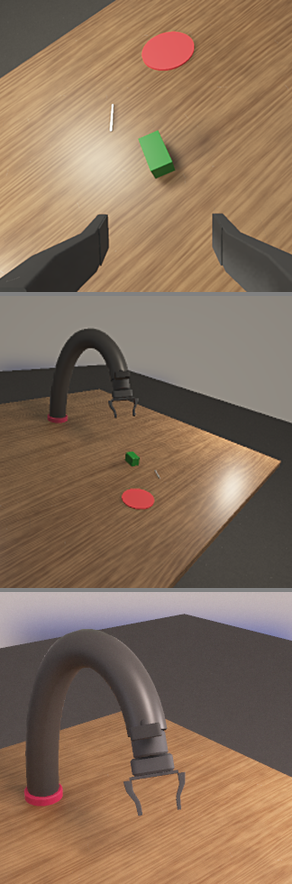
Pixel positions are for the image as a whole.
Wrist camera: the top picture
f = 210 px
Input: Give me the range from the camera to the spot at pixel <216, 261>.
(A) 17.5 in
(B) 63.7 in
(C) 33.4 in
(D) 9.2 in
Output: (D) 9.2 in
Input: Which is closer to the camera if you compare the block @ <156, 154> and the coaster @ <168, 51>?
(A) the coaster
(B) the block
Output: (B) the block
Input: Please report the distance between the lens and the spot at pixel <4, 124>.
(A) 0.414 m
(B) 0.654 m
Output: (A) 0.414 m
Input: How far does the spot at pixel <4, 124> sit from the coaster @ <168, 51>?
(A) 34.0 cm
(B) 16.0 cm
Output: (A) 34.0 cm
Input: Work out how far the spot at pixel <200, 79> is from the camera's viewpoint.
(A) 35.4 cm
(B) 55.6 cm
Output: (A) 35.4 cm
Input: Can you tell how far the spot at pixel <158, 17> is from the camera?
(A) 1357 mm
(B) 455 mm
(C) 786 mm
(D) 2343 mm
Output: (B) 455 mm
